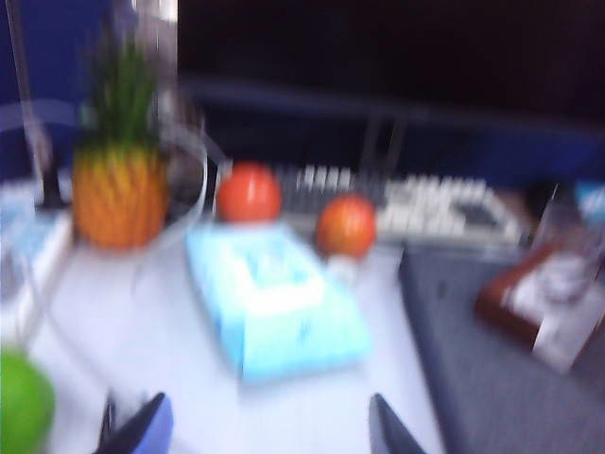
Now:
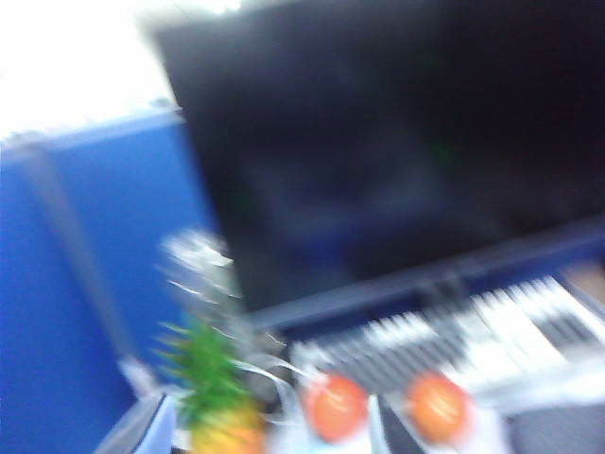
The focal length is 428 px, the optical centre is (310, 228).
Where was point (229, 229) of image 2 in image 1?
out of view
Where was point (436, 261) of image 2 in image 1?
[392, 96]
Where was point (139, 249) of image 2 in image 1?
out of view
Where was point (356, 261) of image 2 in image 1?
[318, 62]
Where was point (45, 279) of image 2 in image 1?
out of view
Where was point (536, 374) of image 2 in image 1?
[442, 236]
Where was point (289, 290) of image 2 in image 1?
[240, 66]
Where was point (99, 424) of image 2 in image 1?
out of view
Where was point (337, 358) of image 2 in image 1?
hidden
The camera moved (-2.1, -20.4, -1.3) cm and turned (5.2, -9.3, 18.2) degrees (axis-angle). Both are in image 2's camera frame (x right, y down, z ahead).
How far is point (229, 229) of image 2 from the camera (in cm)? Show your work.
Match in image 1: out of view, so can't triangulate
Estimated depth ≈ 51.2 cm
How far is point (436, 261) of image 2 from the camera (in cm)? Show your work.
Match in image 1: (392, 96)
Lens distortion: small
Without the rotation = (392, 96) rotated by (-5.2, 9.3, -18.2) degrees = (422, 103)
Parallax in y = 103 − 261 = -158 px
Pixels from centre = 103 − 228 = -125 px
Depth = (focal length × move down − pixels from centre × move ahead) ÷ parallax = (428 × (-20.4) − (-125) × (-1.3)) ÷ (-158) = (-8731.2 − 162.5) ÷ (-158) = -8893.7 ÷ (-158) = 56.3 cm
